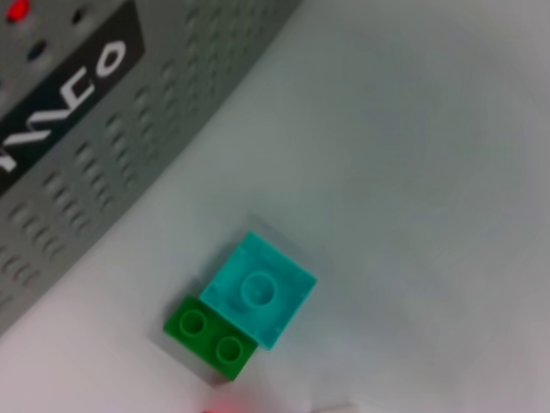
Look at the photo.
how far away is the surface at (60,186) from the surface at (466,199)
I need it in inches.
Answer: 6.4
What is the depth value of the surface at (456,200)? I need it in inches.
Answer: 8.9
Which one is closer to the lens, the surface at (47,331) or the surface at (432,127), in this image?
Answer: surface at (47,331)
